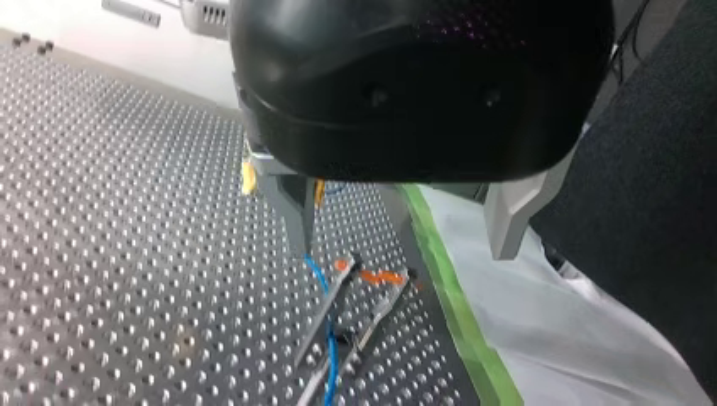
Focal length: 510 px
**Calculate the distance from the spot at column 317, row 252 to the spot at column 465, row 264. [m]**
0.228 metres

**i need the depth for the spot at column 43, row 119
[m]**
0.536 metres

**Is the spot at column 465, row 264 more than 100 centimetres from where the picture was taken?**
No

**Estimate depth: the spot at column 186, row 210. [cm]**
50.1 centimetres

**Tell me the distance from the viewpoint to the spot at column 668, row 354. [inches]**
28.2 inches

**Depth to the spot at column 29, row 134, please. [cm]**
50.3 centimetres

